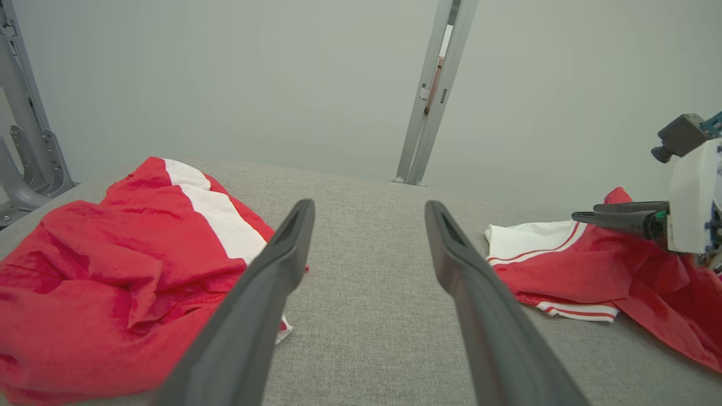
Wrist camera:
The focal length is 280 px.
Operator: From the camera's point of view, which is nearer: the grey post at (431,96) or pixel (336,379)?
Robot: pixel (336,379)
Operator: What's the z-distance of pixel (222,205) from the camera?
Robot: Roughly 30.3 cm.
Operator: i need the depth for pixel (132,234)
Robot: It's 22.6 cm away.
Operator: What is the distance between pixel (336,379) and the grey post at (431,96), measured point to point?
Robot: Estimated: 65.9 cm.
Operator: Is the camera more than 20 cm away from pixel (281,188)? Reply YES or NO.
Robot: YES.
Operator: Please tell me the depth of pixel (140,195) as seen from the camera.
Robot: Roughly 27.9 cm from the viewpoint.
